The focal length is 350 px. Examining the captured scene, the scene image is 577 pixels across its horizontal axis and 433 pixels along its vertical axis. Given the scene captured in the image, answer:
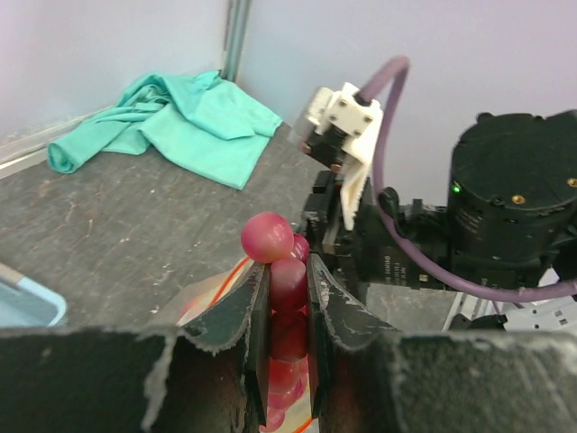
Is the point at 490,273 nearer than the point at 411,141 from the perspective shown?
Yes

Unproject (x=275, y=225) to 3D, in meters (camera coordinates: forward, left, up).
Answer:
(0.122, 0.006, -0.003)

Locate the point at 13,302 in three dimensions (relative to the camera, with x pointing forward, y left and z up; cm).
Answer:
(42.5, 34.2, -10.6)

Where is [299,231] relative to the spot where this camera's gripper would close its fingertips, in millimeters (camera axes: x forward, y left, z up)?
(109, -7, 8)

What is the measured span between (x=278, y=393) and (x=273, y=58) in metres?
0.82

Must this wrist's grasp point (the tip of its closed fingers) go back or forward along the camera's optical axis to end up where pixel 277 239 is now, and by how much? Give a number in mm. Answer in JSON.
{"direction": "back", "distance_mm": 29}

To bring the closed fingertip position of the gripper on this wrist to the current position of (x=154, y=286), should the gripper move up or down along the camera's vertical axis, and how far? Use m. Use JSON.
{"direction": "down", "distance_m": 0.084}

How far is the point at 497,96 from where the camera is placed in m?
0.60

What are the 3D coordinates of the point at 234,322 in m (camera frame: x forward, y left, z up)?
(0.081, 0.014, -0.024)

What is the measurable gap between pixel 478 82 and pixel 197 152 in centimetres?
52.8

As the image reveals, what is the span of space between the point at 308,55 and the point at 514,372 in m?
0.82

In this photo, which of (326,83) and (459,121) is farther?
(326,83)

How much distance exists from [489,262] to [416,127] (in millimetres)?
567

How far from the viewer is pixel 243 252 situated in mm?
593

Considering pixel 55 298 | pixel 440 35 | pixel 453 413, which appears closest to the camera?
pixel 453 413

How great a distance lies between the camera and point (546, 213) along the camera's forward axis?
145mm

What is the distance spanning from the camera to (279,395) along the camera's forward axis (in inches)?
4.92

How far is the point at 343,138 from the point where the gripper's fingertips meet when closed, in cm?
7.3

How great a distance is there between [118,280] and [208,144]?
33.0 cm

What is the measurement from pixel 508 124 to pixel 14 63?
2.116 feet

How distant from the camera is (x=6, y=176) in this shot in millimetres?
550

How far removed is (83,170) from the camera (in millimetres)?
597

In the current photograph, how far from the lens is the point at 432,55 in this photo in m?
0.62

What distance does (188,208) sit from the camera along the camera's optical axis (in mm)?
614

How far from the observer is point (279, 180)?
2.365 feet

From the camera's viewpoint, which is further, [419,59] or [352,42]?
[352,42]

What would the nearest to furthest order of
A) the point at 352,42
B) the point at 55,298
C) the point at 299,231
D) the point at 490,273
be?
1. the point at 490,273
2. the point at 299,231
3. the point at 55,298
4. the point at 352,42
